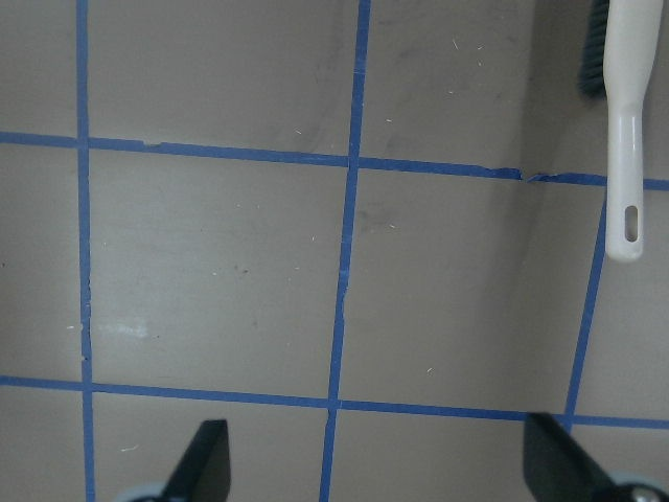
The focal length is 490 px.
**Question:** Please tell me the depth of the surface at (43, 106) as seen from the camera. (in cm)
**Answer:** 42.8 cm

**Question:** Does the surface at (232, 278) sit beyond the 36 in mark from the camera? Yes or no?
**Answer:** No

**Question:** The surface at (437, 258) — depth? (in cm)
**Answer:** 45.5 cm

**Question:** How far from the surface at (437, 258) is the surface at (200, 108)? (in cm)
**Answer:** 25.4 cm

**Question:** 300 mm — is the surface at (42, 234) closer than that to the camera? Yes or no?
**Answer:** No

